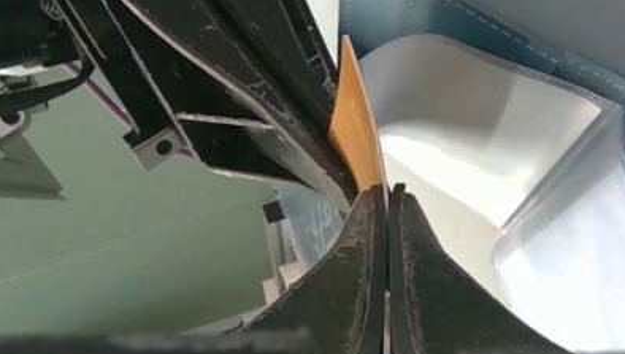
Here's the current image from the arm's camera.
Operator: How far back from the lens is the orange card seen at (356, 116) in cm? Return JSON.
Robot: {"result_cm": 16.1}
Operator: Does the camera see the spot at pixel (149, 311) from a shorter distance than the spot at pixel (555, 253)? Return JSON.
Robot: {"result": false}
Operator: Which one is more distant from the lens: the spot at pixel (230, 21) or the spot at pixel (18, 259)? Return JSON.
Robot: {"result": "spot at pixel (18, 259)"}
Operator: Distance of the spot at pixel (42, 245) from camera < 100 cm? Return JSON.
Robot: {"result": false}
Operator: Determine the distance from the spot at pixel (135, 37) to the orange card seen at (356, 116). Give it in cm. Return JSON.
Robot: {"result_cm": 9.9}
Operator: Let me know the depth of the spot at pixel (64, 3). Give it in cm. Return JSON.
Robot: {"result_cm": 23.3}
